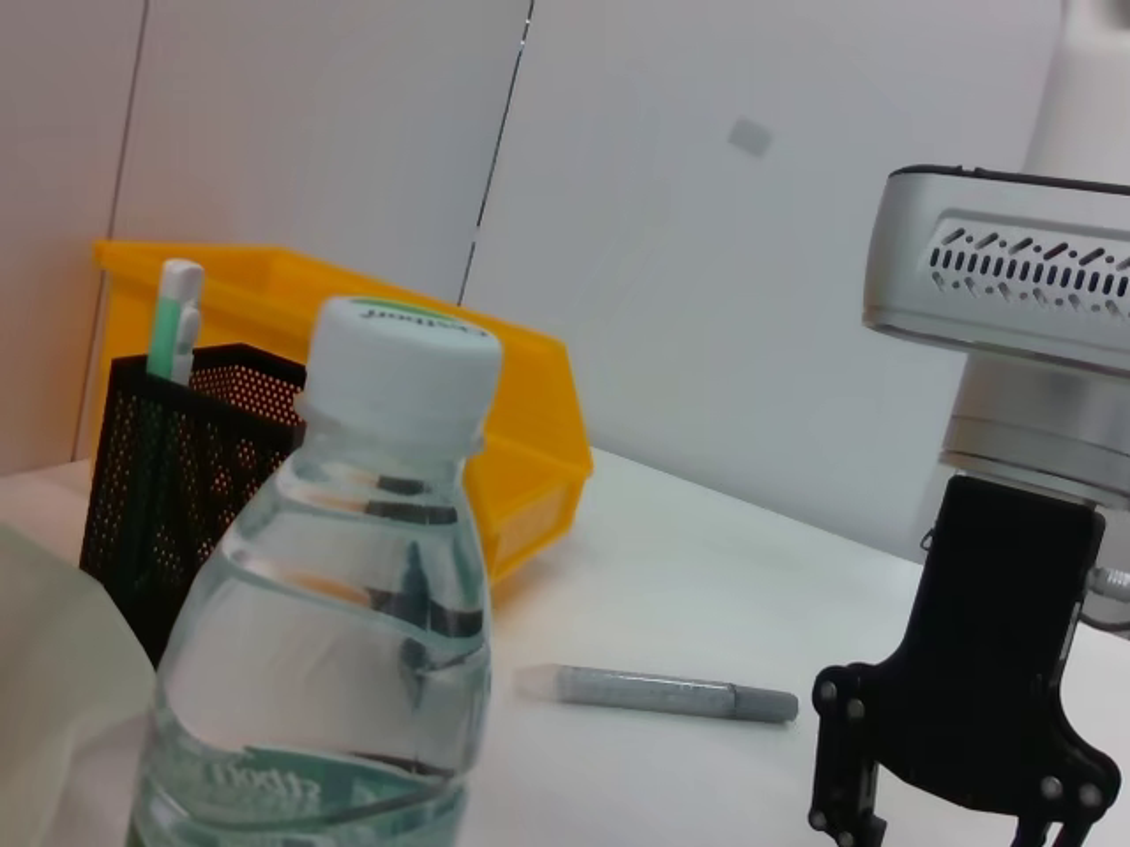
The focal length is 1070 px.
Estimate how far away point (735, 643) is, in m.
0.548
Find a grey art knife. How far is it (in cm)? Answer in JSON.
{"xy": [662, 694], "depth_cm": 45.8}
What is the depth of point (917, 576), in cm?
73.5
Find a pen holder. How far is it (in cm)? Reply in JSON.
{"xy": [177, 470], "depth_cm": 35.6}
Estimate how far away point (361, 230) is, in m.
0.721
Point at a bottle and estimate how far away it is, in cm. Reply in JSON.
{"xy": [354, 600], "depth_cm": 17.1}
